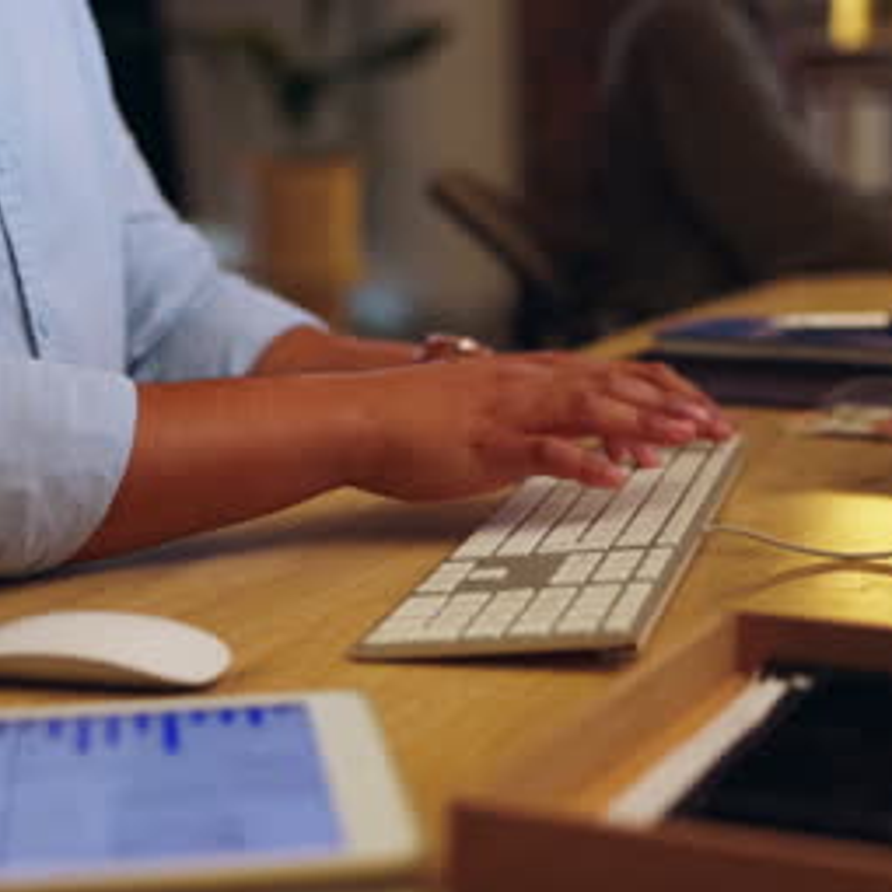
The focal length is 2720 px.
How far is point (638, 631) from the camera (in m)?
1.06
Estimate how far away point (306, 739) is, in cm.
95.5
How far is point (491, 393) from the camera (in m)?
1.21
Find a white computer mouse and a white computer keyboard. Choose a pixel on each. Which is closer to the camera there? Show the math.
White computer mouse: pixel (92, 652), depth ≈ 103.1 cm
White computer keyboard: pixel (564, 564), depth ≈ 114.7 cm
Comparison: 103.1 < 114.7
Answer: white computer mouse
